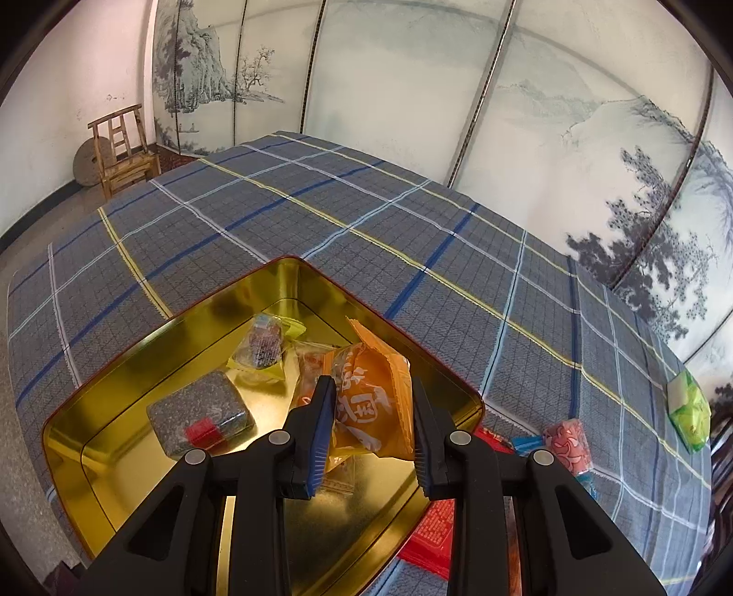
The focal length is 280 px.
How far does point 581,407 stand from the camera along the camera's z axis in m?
0.216

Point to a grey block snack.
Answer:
(199, 420)

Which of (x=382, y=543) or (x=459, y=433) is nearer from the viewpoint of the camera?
(x=459, y=433)

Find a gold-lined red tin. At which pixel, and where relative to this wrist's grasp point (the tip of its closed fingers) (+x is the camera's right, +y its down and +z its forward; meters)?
[137,367], offset (-0.149, 0.000, 0.005)

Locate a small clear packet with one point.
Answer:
(266,344)

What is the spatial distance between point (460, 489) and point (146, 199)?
1.598 feet

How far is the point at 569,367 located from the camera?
0.831 feet

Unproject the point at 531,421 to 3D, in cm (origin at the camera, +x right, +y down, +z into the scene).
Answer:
(14.3, 9.6, 20.3)

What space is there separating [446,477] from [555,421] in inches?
8.46

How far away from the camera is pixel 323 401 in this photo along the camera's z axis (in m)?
0.097

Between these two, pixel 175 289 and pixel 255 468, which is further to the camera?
pixel 175 289

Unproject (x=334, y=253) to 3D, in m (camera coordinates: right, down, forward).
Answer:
(-0.035, -0.060, 0.291)

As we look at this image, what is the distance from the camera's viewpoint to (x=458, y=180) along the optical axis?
2.013 ft

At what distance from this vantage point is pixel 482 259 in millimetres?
348

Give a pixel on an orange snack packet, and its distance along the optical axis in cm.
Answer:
(374, 404), 9.5 cm

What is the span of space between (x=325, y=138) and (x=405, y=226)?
0.573 meters

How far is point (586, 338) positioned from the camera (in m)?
0.293

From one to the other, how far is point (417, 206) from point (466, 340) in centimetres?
24.7

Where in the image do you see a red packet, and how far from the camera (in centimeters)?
[433, 537], 12.5 centimeters

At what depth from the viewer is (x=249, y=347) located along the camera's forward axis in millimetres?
177

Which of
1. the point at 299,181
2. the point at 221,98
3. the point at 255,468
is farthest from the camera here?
the point at 221,98

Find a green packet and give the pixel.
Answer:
(690, 411)

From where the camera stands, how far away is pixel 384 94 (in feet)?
1.835
